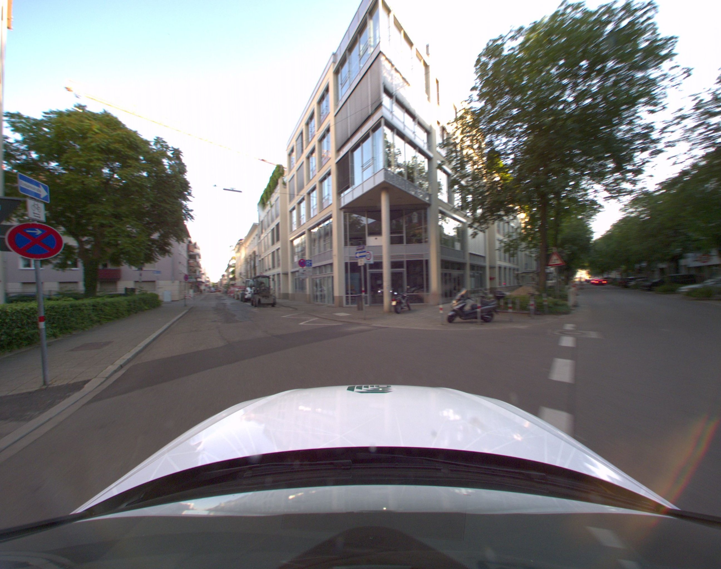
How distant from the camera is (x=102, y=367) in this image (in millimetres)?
5679

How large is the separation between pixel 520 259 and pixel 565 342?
139 feet

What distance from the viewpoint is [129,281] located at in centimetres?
3375

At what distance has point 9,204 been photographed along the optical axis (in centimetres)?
434

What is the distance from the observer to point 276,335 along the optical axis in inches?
346

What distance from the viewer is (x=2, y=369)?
5499mm

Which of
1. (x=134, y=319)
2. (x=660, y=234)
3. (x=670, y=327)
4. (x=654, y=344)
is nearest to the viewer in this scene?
(x=654, y=344)

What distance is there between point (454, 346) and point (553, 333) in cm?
379

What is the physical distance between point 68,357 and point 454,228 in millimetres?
21133

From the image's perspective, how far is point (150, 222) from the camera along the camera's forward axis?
21.2 m

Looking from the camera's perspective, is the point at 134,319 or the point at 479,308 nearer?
the point at 479,308

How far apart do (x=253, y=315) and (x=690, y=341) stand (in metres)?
16.8

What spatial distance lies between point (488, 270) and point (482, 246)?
288 centimetres

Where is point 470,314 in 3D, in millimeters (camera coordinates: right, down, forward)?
(4148, 1226, 10642)

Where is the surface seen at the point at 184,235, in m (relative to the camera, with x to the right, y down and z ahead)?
(-14.71, -3.82, 21.89)

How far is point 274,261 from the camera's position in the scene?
37932 mm

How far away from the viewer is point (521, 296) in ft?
48.4

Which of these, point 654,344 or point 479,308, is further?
point 479,308

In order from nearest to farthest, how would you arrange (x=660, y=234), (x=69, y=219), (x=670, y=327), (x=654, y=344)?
(x=654, y=344), (x=670, y=327), (x=69, y=219), (x=660, y=234)

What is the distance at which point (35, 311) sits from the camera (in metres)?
7.29

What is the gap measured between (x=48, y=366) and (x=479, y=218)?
16100 millimetres

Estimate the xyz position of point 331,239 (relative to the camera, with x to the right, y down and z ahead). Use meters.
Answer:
(-2.51, -3.12, 19.73)

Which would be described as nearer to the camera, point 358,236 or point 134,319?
point 134,319
